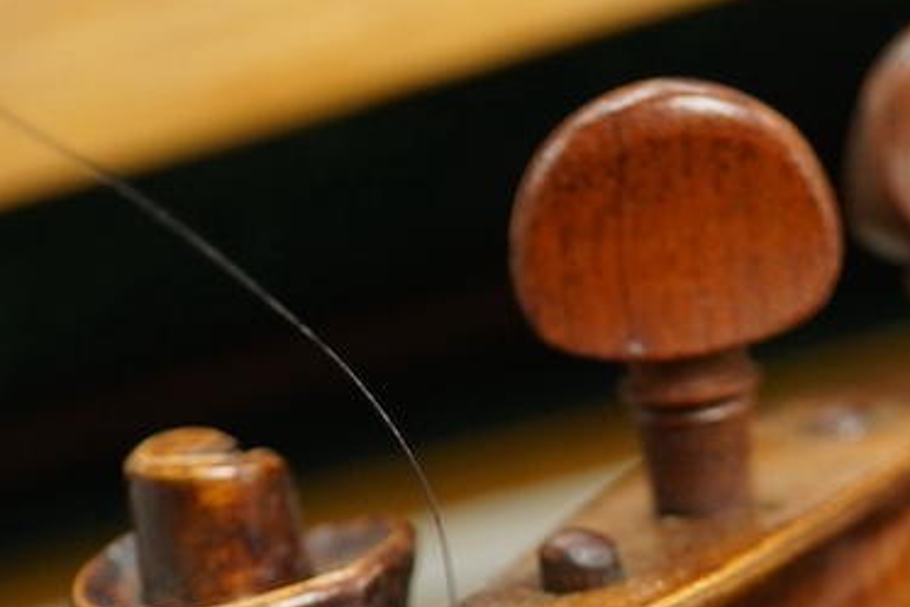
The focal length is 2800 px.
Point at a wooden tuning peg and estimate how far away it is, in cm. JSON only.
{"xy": [677, 266], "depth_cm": 19.4}
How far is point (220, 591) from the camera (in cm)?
19.0
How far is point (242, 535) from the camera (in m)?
0.190
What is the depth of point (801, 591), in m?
0.205
